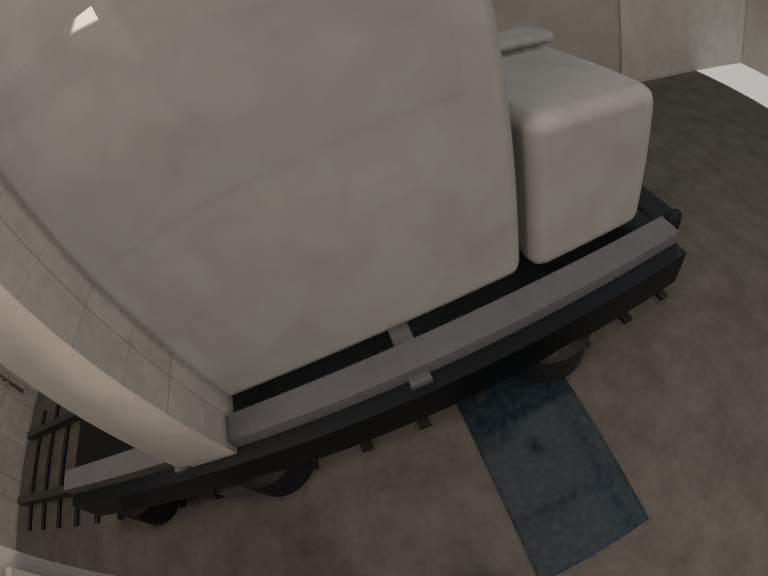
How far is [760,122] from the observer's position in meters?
3.28

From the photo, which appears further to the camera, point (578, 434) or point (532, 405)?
point (532, 405)

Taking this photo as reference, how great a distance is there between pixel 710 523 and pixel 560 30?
556.9 centimetres

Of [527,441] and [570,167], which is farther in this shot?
[527,441]

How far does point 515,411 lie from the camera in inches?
88.66

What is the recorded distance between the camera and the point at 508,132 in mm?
1502

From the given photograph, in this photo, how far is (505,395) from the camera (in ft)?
7.69

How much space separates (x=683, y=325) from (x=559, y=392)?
46.16 inches

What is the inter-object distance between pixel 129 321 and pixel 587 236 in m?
2.61

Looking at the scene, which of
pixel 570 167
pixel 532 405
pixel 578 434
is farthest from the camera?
pixel 532 405

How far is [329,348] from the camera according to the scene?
2126 millimetres

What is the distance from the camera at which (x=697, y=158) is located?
3193 mm

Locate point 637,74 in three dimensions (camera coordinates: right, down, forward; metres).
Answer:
(4.235, -3.567, 4.514)

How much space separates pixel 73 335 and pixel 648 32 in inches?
298.43

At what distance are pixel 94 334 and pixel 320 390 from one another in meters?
1.20

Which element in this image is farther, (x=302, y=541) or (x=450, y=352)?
(x=302, y=541)

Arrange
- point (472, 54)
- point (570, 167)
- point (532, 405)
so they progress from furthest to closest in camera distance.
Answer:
point (532, 405)
point (570, 167)
point (472, 54)

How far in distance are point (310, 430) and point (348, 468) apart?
0.60 m

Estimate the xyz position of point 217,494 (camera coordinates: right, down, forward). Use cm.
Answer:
(-127.6, 158.2, 236.6)

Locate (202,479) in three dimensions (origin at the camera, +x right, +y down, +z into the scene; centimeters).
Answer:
(-114.0, 120.2, 194.3)

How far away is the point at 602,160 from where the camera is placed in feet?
5.54

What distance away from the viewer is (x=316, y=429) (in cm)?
193.2

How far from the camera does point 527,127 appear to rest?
1.52 m
